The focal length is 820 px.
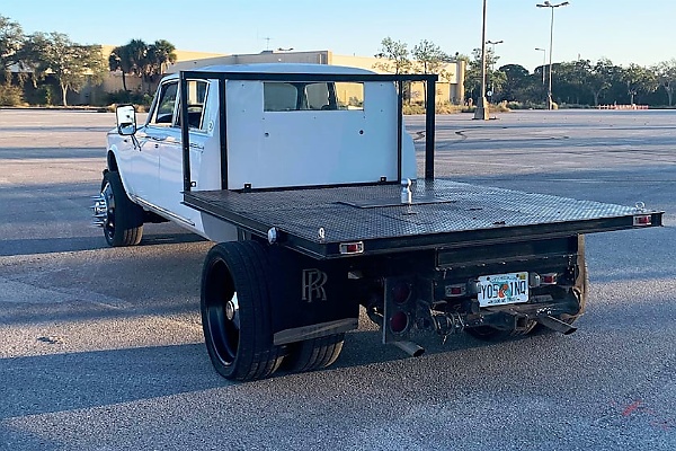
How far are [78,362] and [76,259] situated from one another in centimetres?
362

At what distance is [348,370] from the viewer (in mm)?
5332

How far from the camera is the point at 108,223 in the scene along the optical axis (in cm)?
956

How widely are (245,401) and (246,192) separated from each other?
2.12 metres

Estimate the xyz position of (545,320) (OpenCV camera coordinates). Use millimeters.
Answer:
(1360, 623, 5371)

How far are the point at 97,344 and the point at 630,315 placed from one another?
164 inches

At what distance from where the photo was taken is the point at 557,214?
505 centimetres

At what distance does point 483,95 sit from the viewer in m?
49.7

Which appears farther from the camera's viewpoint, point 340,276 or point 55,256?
point 55,256

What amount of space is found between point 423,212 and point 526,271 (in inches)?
29.4

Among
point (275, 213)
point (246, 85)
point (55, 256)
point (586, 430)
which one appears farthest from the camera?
point (55, 256)

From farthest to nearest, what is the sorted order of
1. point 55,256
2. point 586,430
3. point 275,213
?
point 55,256
point 275,213
point 586,430

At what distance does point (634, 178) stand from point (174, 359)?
12989 mm

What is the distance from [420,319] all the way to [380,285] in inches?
12.5

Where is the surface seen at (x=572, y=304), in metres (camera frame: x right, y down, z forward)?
(1.52, 0.51, 5.30)

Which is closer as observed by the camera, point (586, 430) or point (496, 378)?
point (586, 430)

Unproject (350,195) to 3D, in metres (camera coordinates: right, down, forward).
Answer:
(0.10, -0.23, 6.21)

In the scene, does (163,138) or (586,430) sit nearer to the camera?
(586,430)

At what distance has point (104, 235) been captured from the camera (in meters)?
10.2

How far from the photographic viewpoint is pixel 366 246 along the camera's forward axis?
423 cm

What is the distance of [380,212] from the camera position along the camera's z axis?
522cm

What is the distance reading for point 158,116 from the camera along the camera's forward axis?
8430 mm

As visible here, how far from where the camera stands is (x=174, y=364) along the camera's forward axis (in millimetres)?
5477
